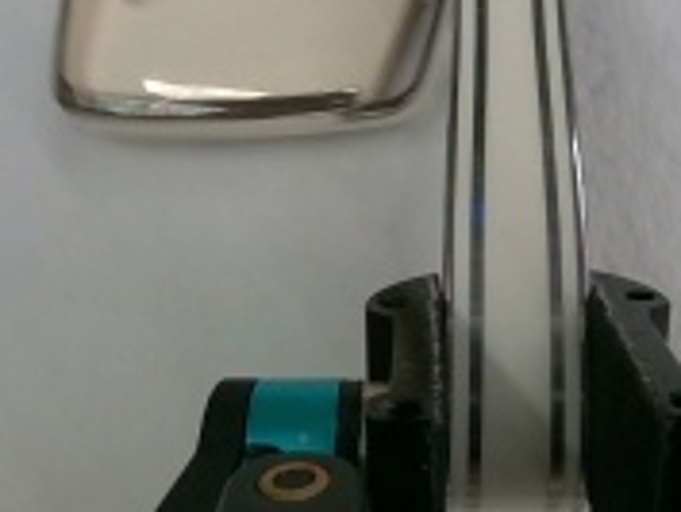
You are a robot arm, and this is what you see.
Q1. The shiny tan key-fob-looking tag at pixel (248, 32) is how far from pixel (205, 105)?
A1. 1.6 centimeters.

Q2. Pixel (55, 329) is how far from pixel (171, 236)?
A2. 2.7 centimeters.

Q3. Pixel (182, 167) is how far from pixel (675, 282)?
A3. 8.9 centimeters.

